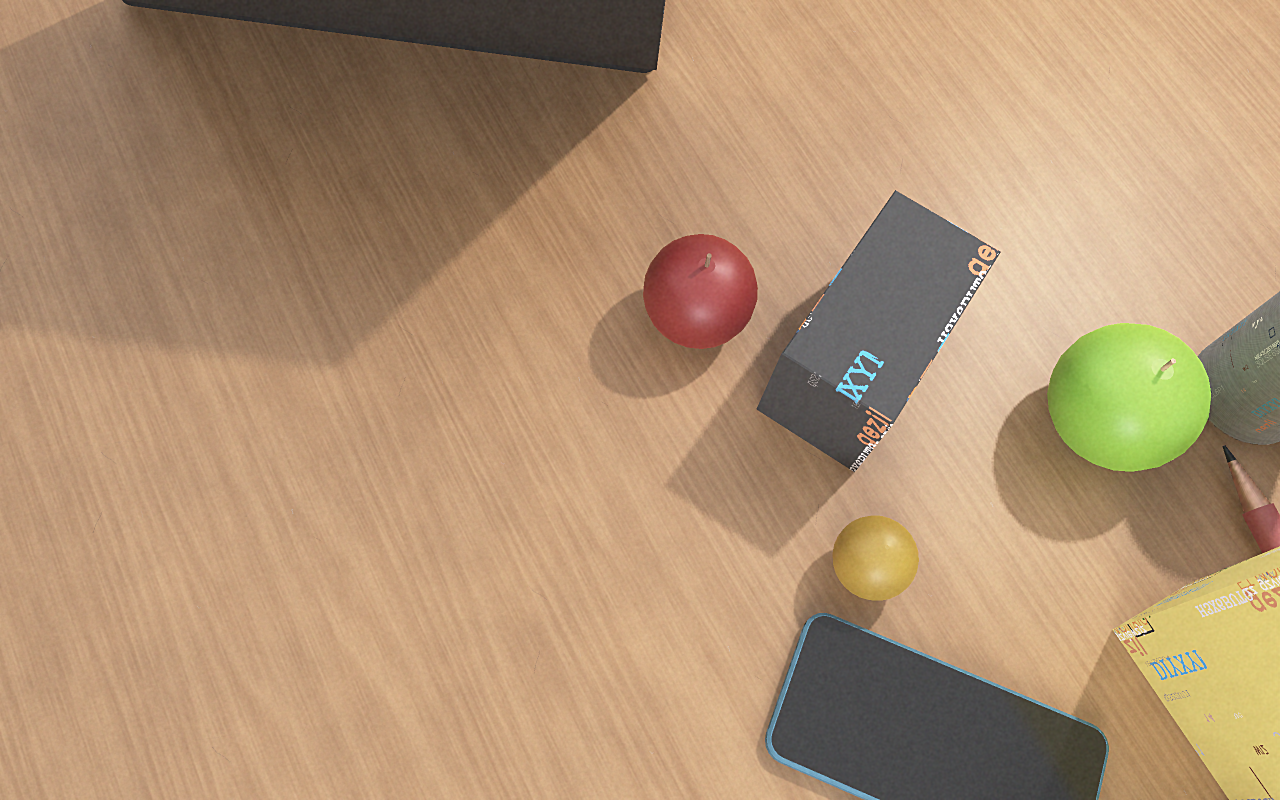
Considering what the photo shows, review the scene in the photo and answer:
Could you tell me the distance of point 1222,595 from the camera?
46.1 centimetres

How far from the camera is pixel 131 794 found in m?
0.491

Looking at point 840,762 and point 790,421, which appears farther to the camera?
point 790,421

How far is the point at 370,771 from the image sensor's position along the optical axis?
50.2cm

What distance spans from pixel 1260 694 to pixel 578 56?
497 mm

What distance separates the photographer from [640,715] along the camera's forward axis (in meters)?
0.520

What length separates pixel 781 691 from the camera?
52.4cm

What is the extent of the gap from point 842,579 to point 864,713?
0.215 ft

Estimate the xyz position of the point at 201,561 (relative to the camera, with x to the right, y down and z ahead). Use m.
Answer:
(-0.222, 0.082, 0.534)

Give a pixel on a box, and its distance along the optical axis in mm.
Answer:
[876, 330], 526 mm

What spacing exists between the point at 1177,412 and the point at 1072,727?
16.5 cm

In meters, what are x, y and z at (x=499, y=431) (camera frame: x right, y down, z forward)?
(-0.076, 0.017, 0.571)

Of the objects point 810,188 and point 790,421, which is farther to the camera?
point 810,188

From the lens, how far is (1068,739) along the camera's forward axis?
0.521 meters

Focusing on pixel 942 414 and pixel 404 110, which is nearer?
pixel 942 414

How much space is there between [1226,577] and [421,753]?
15.27 inches

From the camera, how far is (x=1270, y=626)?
44.2 cm

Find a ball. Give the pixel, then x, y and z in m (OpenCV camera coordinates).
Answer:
(875, 558), at (0.115, 0.077, 0.516)

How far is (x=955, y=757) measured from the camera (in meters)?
0.514
